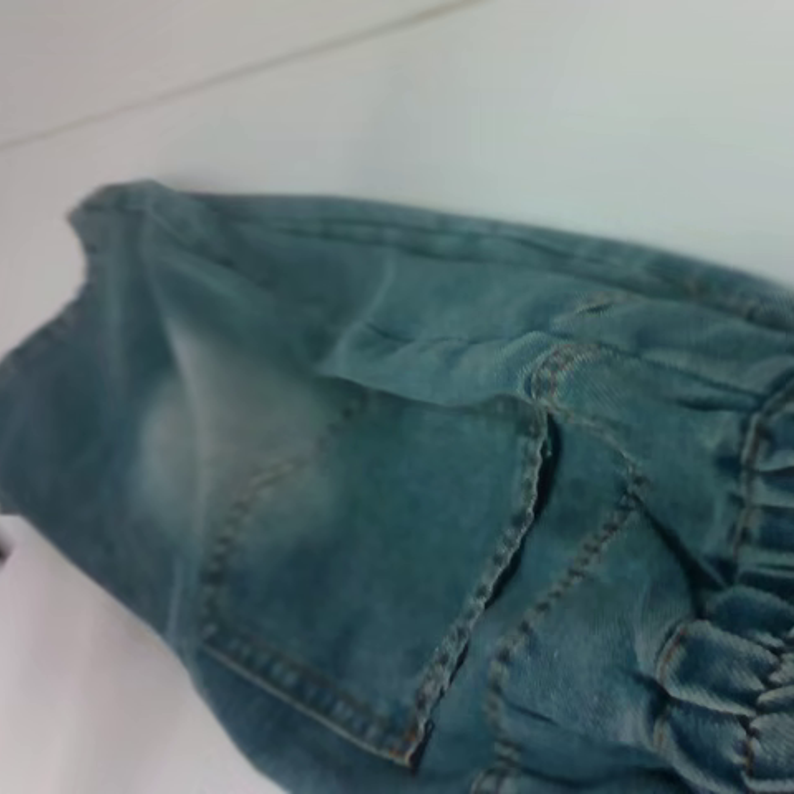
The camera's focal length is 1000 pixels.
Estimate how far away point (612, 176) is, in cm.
35.2
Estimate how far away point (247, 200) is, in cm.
48.0
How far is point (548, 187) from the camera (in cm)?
37.0
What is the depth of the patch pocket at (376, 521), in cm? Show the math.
True size ≈ 11.0 cm
Edge pixels: (289, 703), (433, 405)
Apparent size = √((433 - 289)² + (703 - 405)²) = 331 px
Distance from the camera = focal length · true size / apparent size = 1000 · 11.0 / 331 = 33.2 cm
